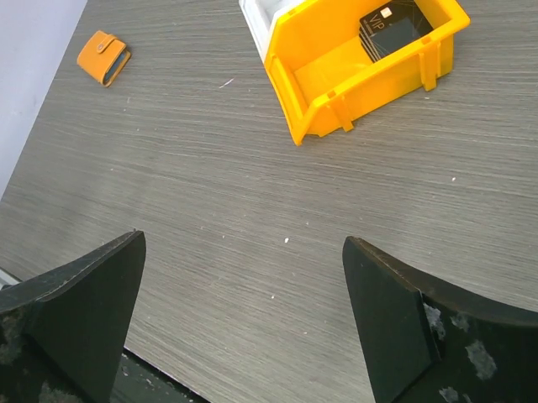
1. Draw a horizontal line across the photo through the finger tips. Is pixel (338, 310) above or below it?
Below.
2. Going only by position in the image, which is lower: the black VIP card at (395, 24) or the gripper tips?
The gripper tips.
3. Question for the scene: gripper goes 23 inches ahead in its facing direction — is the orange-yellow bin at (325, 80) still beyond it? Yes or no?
No.
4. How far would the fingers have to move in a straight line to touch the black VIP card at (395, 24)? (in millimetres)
337 millimetres.
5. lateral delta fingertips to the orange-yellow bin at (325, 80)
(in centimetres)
Right by 9.3 centimetres.
